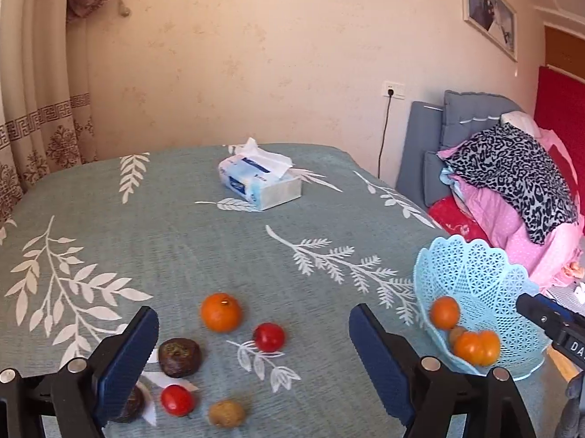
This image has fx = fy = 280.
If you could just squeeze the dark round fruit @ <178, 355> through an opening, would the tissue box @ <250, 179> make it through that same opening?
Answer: no
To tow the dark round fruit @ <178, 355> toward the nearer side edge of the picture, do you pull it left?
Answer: yes
